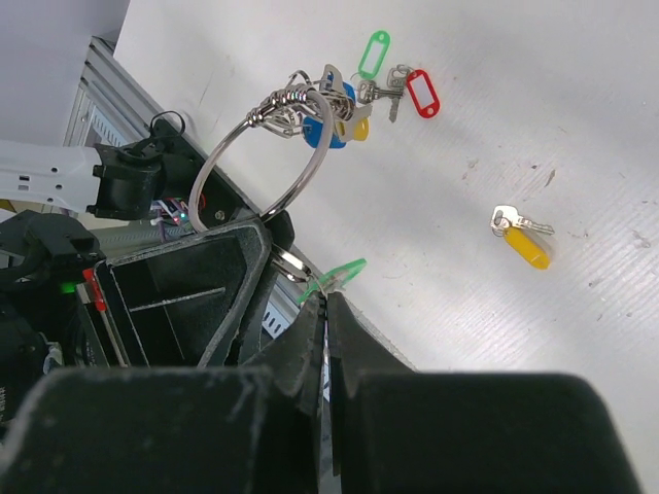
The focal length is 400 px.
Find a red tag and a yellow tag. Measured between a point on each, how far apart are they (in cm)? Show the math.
Red tag: pixel (424, 97), depth ≈ 38.9 cm
Yellow tag: pixel (516, 237), depth ≈ 35.8 cm
Difference in the image plane ≈ 15.7 cm
Depth difference = 38.9 − 35.8 = 3.1 cm
Straight-line distance = √(difference in the image plane² + depth difference²) = √(15.7² + 3.1²) = 16.0 cm
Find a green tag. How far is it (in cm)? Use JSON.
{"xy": [378, 43], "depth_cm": 40.6}
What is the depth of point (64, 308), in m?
0.26
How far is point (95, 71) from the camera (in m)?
0.66
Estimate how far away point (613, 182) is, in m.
0.32
